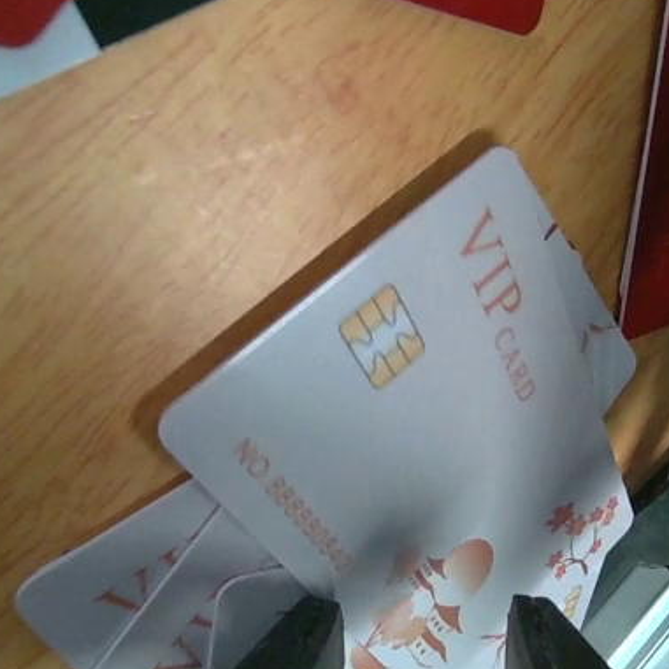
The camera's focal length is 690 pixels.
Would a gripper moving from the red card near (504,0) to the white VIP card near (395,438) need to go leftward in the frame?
Yes.
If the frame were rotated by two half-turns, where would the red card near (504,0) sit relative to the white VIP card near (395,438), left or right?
Right.
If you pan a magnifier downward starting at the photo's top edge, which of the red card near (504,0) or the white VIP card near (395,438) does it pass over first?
The red card.
